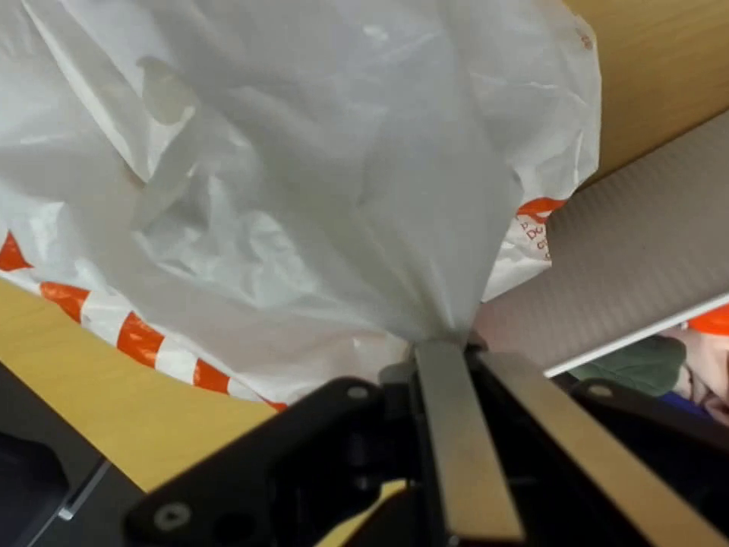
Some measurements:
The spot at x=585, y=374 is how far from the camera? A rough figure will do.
13 in
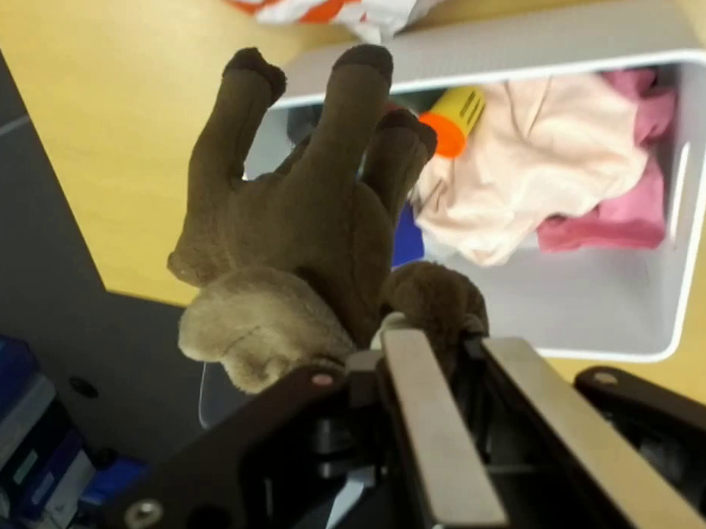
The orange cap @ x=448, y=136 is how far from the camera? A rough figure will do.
19 in
